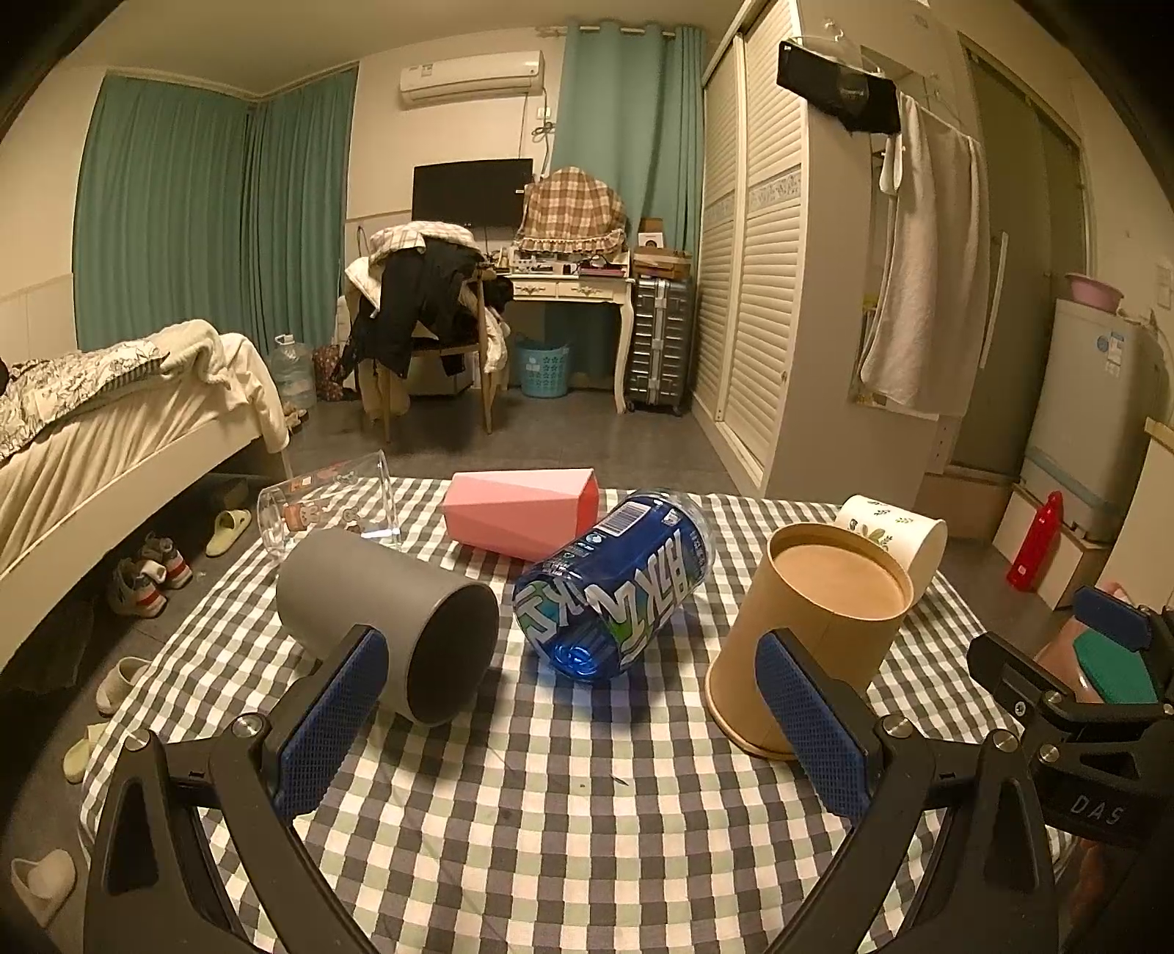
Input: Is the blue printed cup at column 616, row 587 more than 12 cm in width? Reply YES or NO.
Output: NO.
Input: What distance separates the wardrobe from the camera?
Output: 134.4 cm.
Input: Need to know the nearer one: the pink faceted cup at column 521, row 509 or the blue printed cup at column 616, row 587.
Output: The blue printed cup.
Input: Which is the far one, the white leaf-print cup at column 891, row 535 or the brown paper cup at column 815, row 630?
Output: The white leaf-print cup.
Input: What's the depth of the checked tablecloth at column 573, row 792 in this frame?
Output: 16.5 cm.
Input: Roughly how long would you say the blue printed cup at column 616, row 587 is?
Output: 11.7 cm.
